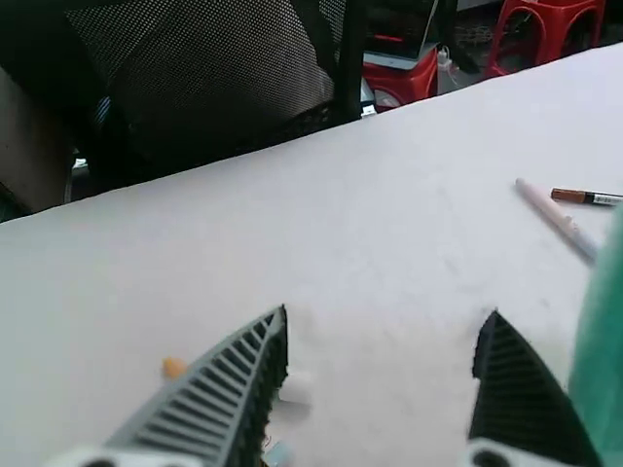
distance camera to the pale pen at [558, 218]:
33.2 cm
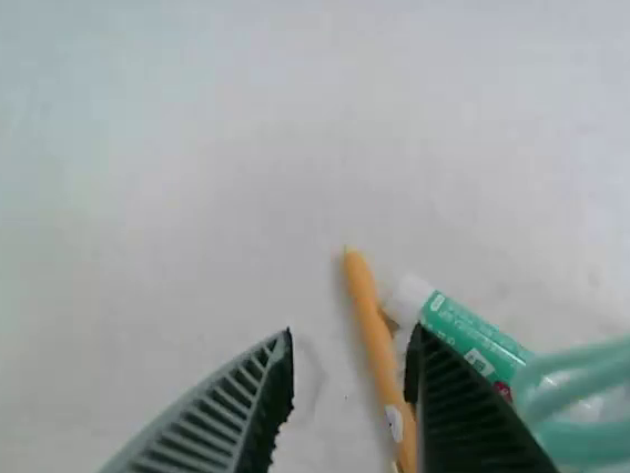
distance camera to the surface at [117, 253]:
19.4 cm
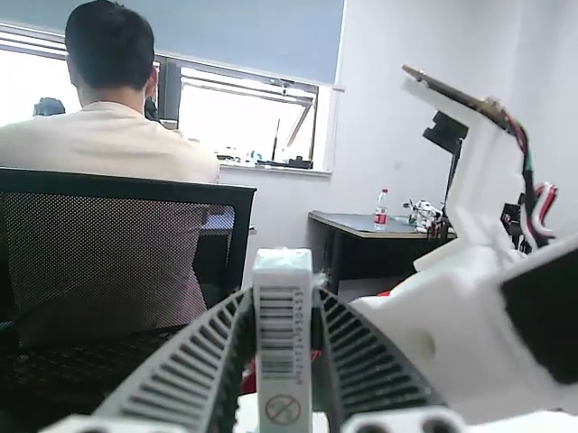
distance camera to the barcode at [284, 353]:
12.1 cm
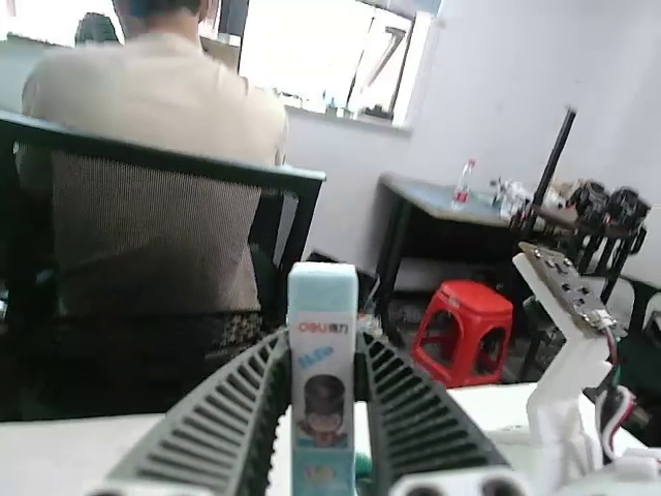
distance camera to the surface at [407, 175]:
268.0 cm
